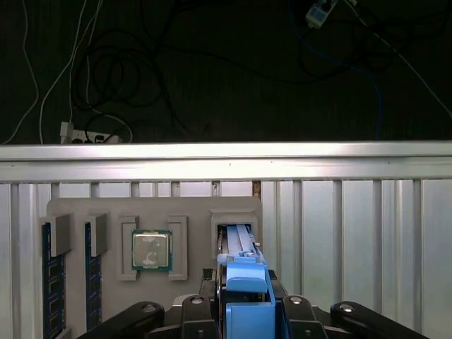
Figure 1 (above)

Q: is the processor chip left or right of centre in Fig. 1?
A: left
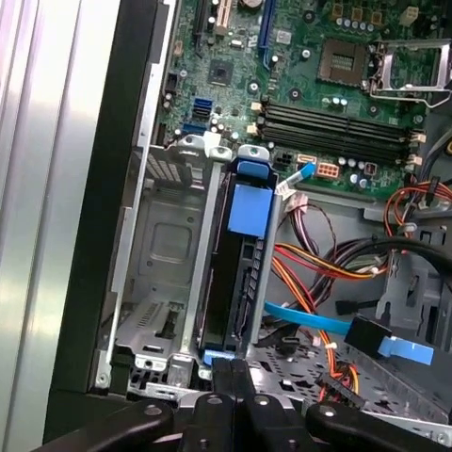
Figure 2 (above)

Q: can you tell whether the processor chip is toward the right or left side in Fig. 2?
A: right
